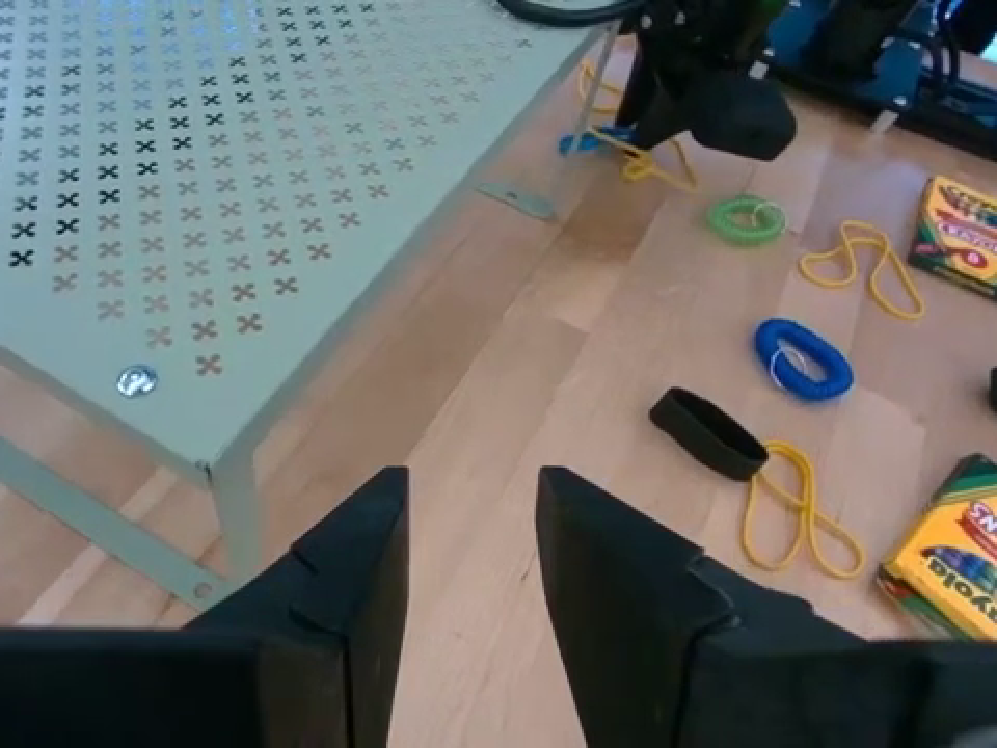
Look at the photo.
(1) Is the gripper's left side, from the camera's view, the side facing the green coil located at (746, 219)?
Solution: No
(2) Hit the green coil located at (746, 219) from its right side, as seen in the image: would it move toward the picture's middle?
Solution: Yes
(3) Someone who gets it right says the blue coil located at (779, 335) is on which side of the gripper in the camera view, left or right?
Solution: Right
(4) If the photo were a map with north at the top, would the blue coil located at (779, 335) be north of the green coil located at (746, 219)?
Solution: No
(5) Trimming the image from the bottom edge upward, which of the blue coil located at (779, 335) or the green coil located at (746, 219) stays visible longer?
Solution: The green coil
